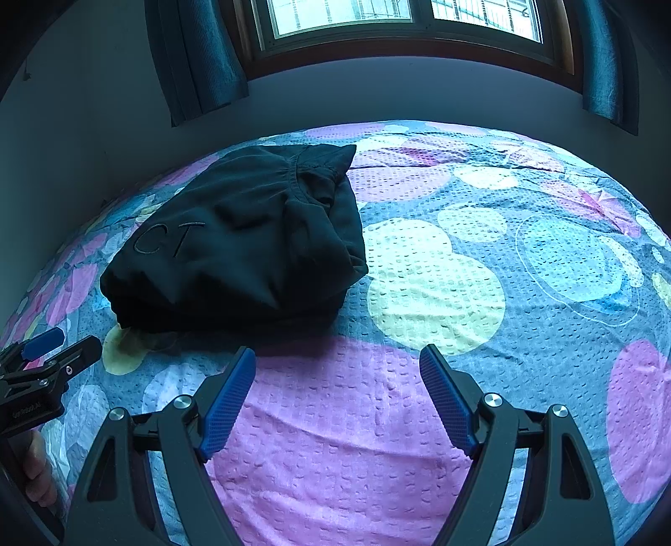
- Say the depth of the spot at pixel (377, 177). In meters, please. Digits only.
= 0.341
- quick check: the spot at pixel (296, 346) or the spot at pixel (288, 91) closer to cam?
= spot at pixel (296, 346)
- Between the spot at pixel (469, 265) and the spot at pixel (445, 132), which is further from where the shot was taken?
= spot at pixel (445, 132)
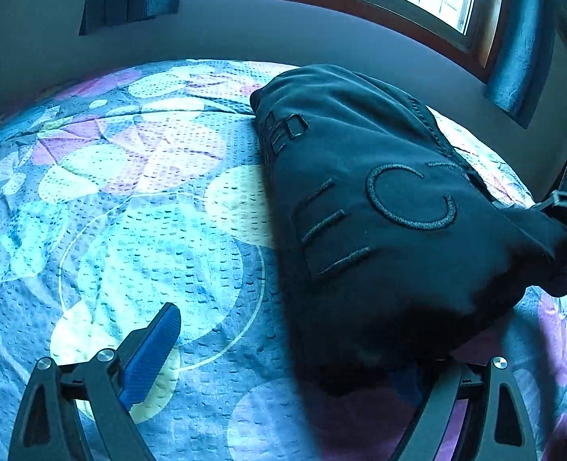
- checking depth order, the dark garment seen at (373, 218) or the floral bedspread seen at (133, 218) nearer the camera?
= dark garment
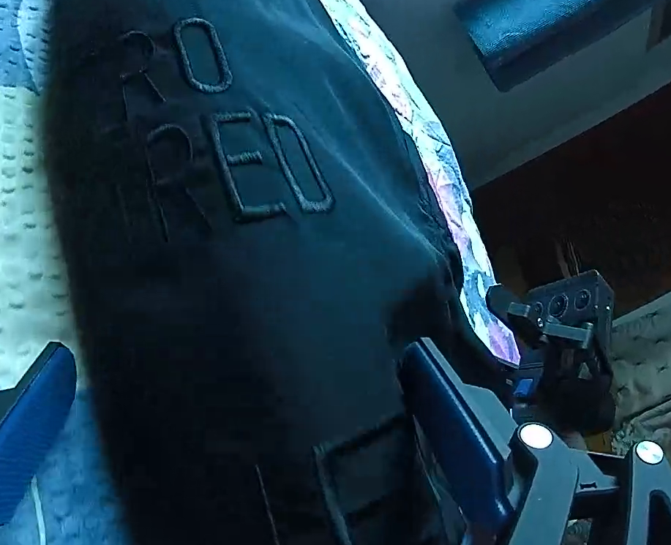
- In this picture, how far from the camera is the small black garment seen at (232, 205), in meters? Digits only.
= 0.103
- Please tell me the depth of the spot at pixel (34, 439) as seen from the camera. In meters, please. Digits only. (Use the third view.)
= 0.079
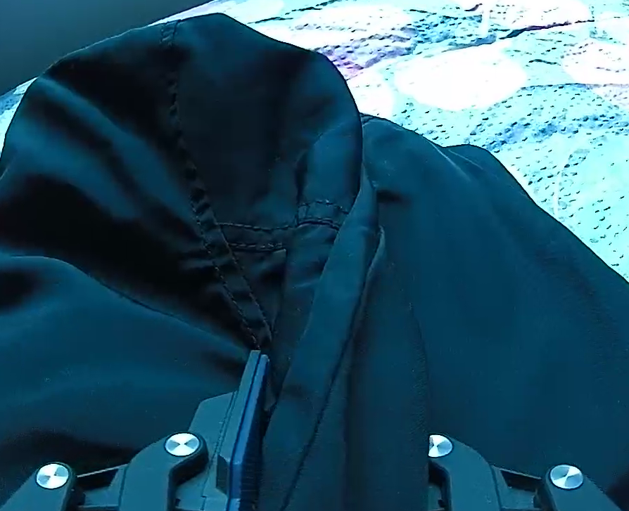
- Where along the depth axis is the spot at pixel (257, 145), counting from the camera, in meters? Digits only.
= 0.170
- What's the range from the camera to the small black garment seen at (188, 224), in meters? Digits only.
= 0.159
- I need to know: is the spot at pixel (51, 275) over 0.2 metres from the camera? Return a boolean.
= False
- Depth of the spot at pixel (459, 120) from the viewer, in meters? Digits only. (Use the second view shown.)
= 0.775
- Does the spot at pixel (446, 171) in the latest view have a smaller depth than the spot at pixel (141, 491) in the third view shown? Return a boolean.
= False
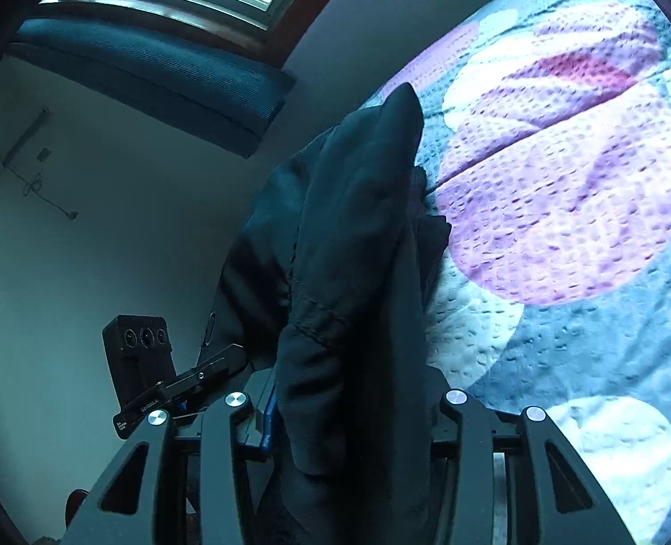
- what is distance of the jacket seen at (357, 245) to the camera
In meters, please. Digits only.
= 0.090
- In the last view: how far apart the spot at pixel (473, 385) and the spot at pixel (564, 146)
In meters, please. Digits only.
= 0.131
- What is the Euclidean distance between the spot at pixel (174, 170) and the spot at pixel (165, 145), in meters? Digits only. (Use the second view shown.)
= 0.053
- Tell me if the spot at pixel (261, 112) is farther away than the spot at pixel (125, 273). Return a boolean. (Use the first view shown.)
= True
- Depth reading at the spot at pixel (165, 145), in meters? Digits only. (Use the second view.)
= 0.232
